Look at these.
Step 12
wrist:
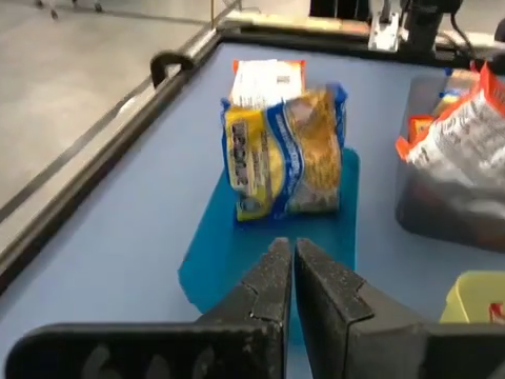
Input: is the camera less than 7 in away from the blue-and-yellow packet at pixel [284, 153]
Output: no
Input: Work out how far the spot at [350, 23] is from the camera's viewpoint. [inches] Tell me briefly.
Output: Close to 27.9 in.
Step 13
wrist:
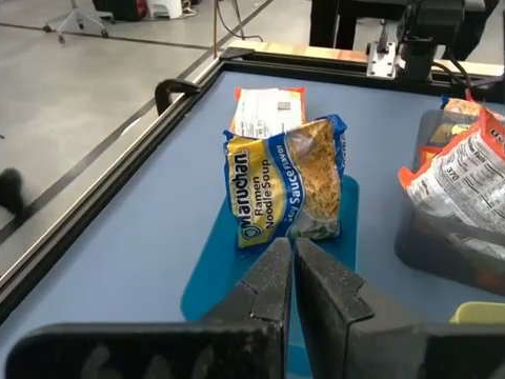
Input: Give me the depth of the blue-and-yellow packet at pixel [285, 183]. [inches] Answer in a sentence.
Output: The camera is 12.6 in from the blue-and-yellow packet at pixel [285, 183].
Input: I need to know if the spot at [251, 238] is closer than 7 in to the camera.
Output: no
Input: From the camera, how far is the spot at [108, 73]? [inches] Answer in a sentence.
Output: I'd say 108.3 in.
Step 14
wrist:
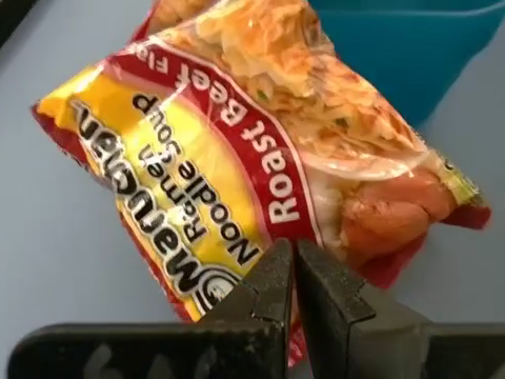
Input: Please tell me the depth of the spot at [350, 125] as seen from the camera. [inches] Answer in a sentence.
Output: The camera is 4.1 in from the spot at [350, 125].
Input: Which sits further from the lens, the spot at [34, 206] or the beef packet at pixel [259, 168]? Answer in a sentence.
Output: The spot at [34, 206] lies farther out.
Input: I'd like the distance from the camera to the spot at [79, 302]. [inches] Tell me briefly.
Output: Around 6.1 in.
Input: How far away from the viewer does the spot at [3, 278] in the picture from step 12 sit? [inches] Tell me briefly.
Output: 12.2 in.
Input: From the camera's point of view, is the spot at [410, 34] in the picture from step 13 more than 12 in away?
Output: yes
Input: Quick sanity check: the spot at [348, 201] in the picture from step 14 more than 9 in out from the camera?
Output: no
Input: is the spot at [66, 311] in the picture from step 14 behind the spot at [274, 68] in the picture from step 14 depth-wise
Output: yes
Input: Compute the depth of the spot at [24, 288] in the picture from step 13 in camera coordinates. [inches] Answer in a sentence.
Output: It's about 12.9 in away.
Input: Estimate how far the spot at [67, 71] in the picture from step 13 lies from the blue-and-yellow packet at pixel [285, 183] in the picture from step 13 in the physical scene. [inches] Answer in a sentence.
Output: The distance is about 121.2 in.
